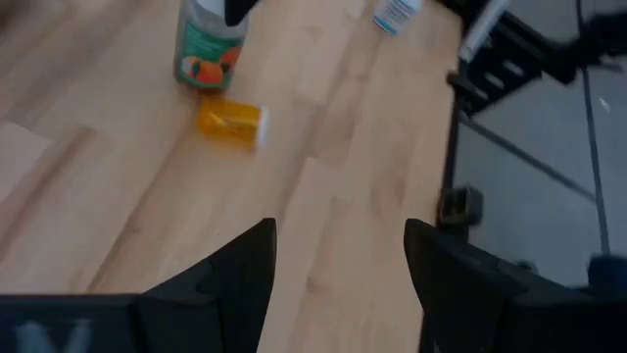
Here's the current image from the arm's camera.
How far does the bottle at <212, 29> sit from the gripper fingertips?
roughly 25.2cm

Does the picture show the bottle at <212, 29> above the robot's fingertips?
yes

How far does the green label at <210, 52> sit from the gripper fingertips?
roughly 26.4cm

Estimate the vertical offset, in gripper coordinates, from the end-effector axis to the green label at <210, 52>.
up: 6.7cm

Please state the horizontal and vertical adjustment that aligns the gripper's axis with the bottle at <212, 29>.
left: 10.4cm, up: 8.5cm

